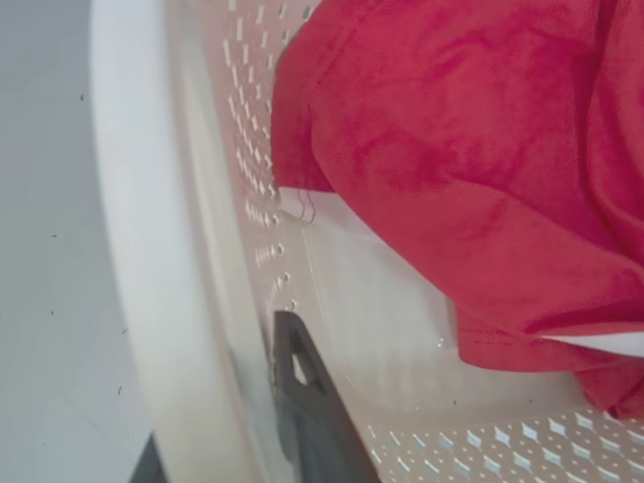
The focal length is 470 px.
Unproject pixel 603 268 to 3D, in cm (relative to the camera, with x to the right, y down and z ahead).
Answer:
(9.4, 0.9, 16.9)

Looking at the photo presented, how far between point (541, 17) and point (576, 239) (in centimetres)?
7.9

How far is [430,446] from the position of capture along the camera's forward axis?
19.0 centimetres

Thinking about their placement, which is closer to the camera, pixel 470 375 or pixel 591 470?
pixel 591 470

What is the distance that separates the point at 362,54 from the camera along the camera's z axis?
181 millimetres

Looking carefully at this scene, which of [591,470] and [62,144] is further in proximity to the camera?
[62,144]

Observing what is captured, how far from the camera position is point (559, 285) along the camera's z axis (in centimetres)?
17.3

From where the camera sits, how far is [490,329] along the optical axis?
0.192 metres

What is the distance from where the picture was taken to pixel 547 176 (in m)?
0.182

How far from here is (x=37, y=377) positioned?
20.7 centimetres

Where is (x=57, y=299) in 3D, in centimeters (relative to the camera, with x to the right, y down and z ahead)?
(-12.7, 2.8, 20.8)

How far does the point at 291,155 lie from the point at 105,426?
157 mm

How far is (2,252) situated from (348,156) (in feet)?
0.546

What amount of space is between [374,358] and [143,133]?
16.9 centimetres

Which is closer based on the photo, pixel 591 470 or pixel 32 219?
pixel 591 470

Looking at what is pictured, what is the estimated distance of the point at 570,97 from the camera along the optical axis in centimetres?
17.8

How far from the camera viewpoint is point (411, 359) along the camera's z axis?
20.7 centimetres

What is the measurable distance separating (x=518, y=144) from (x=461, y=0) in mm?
56

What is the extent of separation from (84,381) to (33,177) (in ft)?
0.331

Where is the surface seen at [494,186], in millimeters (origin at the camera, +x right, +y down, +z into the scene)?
(64, -21, 184)

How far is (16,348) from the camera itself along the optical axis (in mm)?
205
